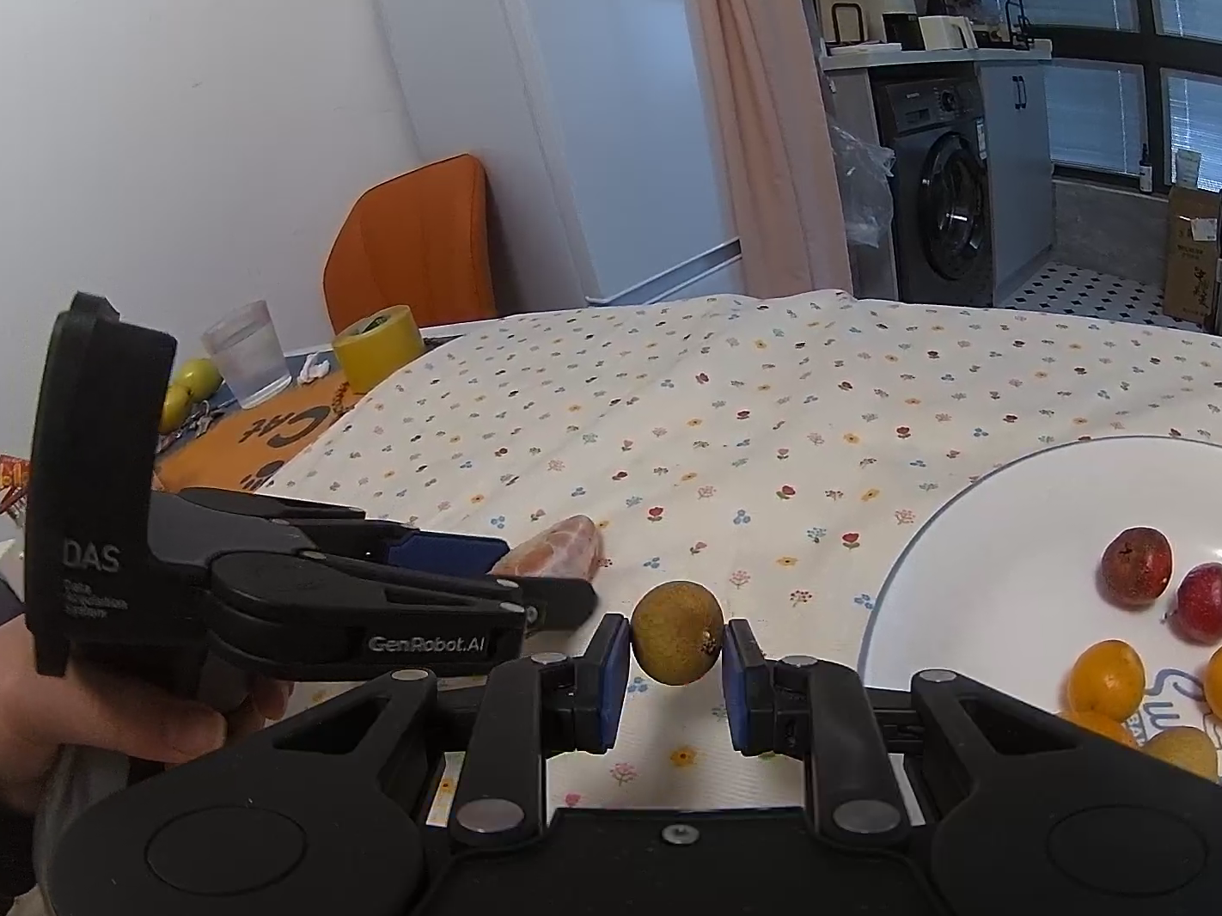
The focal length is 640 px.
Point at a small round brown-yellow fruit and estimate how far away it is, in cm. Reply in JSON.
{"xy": [675, 632], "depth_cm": 14.2}
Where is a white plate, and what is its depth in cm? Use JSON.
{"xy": [919, 563], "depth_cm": 17.7}
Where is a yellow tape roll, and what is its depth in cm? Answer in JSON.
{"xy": [377, 345], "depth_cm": 49.3}
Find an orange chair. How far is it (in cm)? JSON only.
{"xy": [412, 237], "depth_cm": 106.0}
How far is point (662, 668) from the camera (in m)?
0.141
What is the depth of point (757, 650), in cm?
11.4
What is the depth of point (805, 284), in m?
1.185
